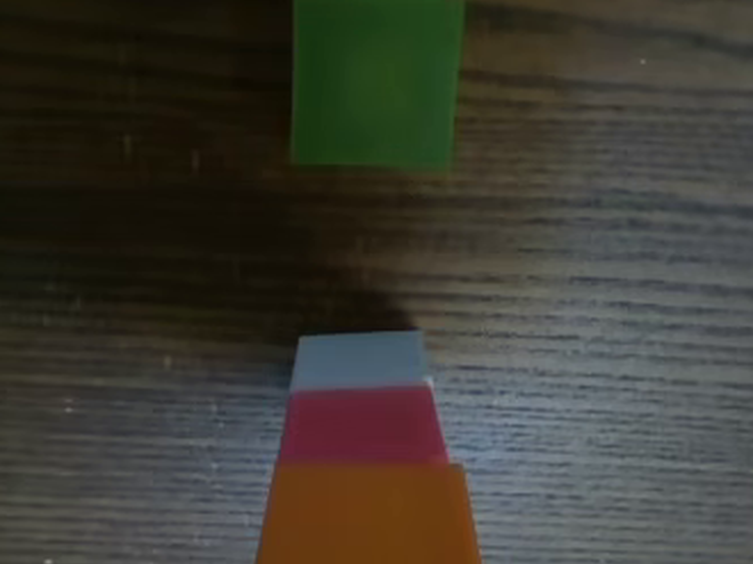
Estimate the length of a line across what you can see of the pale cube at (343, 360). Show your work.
Real size ≈ 2.4 cm
Endpoints: (296, 363), (426, 357)
Size in pixels = √((426 - 296)² + (363 - 357)²) = 130 px
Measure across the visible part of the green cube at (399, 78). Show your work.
Real size ≈ 2.5 cm
Endpoints: (294, 74), (458, 81)
Size in pixels = √((458 - 294)² + (81 - 74)²) = 164 px
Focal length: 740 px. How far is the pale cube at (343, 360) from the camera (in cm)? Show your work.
Depth = focal length · real size / size in pixels = 740 · 2.4 / 130 = 13.7 cm
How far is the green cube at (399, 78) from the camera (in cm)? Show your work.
Depth = focal length · real size / size in pixels = 740 · 2.5 / 164 = 11.3 cm
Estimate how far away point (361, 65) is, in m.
0.112
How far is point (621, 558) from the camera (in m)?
0.178
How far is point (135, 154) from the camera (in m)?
0.142
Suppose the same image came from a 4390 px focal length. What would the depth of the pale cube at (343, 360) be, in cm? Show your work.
Depth = focal length · real size / size in pixels = 4390 · 2.4 / 130 = 81.0 cm
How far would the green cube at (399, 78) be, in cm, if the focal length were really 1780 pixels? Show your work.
Depth = focal length · real size / size in pixels = 1780 · 2.5 / 164 = 27.1 cm
